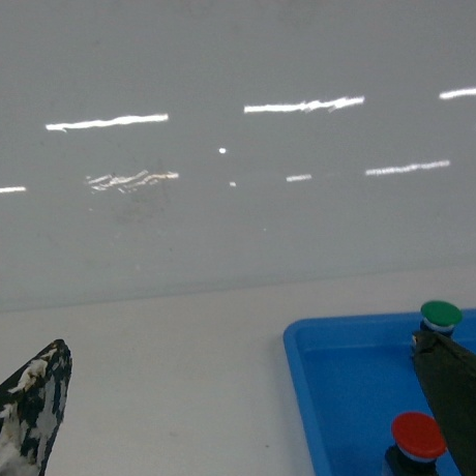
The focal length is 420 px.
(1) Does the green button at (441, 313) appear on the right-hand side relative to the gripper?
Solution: yes
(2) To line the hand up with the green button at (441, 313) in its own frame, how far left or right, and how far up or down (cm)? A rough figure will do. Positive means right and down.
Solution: (23, 19)
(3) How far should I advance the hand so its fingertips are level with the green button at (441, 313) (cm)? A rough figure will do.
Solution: 26
